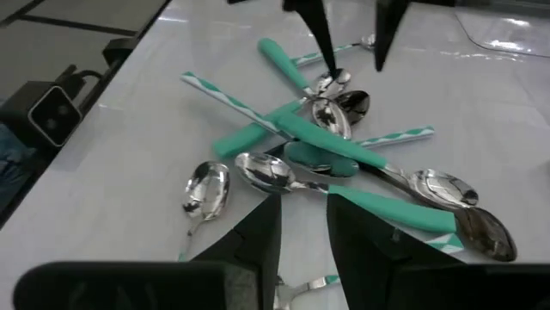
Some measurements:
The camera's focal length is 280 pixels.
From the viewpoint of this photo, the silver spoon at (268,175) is 23.8 cm away.
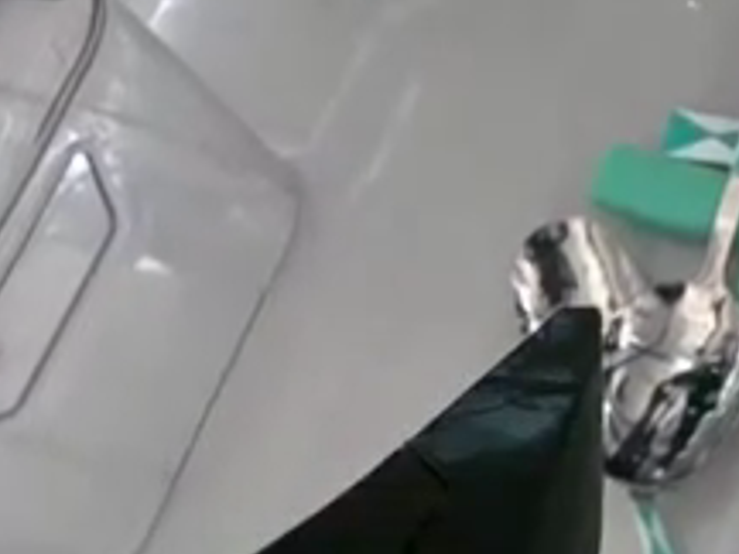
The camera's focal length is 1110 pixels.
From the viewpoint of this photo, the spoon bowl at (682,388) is 26.7 cm away.
